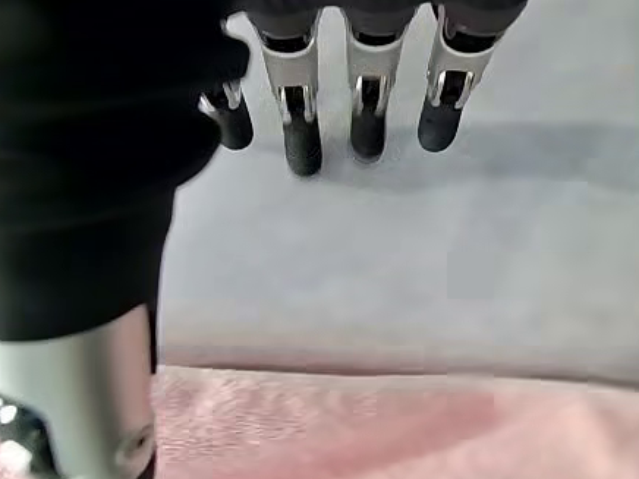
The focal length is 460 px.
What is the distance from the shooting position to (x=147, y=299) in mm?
71

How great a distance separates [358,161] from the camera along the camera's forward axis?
0.20 m

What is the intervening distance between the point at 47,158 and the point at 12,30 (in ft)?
0.04

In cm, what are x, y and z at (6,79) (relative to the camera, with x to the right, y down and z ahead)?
(-3.0, -1.5, 4.5)

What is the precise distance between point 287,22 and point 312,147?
73 millimetres

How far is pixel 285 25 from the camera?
11.8 centimetres

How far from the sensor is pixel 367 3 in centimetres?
9.0

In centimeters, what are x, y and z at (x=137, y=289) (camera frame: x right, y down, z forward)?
(-2.6, 0.7, 6.6)

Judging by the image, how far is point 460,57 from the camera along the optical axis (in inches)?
5.16

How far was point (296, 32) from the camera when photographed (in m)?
0.13

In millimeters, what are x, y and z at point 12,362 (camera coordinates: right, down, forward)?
(-40, 16, 61)

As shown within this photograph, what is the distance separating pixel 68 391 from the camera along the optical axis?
66 mm

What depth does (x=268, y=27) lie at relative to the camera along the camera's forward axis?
11.8 centimetres

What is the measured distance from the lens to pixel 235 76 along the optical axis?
0.230 ft
